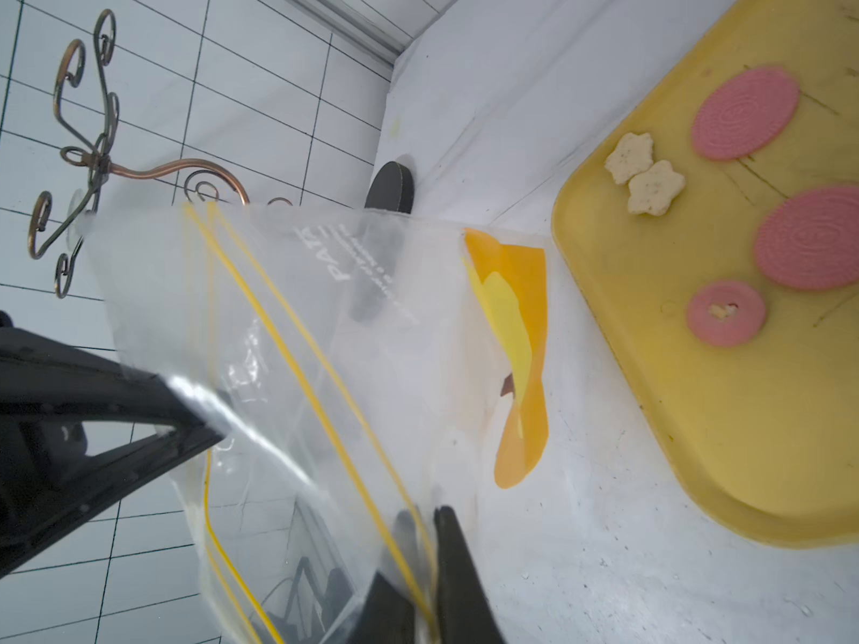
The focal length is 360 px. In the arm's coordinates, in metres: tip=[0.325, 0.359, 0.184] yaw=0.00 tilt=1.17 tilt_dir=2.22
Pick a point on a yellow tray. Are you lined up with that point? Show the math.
Yellow tray: pixel (802, 425)
Spot straight below the gripper: (691, 501)
Gap right in the picture ≈ 0.049 m
Gap up in the picture ≈ 0.031 m
Picture right, in the arm's axes = (cos(yaw), sin(yaw)) = (cos(0.00), sin(0.00)) = (1.000, 0.000)
Picture up, in the arm's axes = (-sin(yaw), cos(yaw)) = (0.000, 1.000)
Move = gap right × picture right + gap up × picture up = 0.049 × (1.000, 0.000) + 0.031 × (0.000, 1.000) = (0.049, 0.031) m
New position = tip + move = (0.325, 0.359) + (0.049, 0.031) = (0.374, 0.390) m
Length of the move = √(0.049² + 0.031²) = 0.058 m
Lined up (within 0.02 m)? 0.058 ≥ 0.02, so no
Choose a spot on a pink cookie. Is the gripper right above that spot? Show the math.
Pink cookie: pixel (745, 115)
Spot straight below the gripper: (691, 501)
Gap right in the picture ≈ 0.068 m
Gap up in the picture ≈ 0.174 m
Picture right, in the arm's axes = (cos(yaw), sin(yaw)) = (cos(0.00), sin(0.00)) = (1.000, 0.000)
Picture up, in the arm's axes = (-sin(yaw), cos(yaw)) = (0.000, 1.000)
Move = gap right × picture right + gap up × picture up = 0.068 × (1.000, 0.000) + 0.174 × (0.000, 1.000) = (0.068, 0.174) m
New position = tip + move = (0.325, 0.359) + (0.068, 0.174) = (0.393, 0.533) m
Length of the move = √(0.068² + 0.174²) = 0.187 m
Lined up (within 0.02 m)? 0.187 ≥ 0.02, so no
